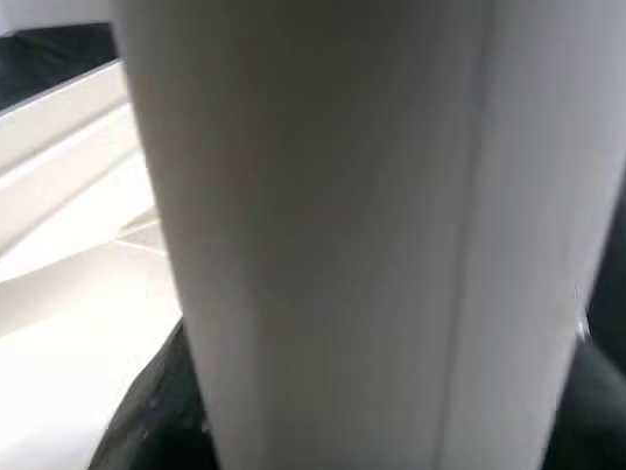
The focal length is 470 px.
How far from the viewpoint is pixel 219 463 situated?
2.54 inches

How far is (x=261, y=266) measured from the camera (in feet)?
0.185

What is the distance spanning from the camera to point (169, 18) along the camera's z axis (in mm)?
49

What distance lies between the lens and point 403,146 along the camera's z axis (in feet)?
0.154

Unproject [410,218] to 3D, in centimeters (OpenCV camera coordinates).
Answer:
(1.0, -0.2, 5.0)

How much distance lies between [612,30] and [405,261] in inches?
1.23

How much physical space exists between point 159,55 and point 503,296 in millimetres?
47

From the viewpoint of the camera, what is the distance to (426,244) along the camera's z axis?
0.051m

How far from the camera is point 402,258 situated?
5.2cm

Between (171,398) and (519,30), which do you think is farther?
(171,398)

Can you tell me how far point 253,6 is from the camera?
45 mm

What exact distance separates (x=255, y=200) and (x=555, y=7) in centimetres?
3.5

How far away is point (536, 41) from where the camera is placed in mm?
44

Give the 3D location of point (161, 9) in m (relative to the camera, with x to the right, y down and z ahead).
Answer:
(-0.016, -0.023, 0.049)

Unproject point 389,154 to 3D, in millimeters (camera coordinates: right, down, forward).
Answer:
(8, -8, 48)

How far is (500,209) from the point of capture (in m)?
0.050

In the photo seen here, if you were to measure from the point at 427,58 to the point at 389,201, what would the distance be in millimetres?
14

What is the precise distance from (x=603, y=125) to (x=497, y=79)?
16 millimetres
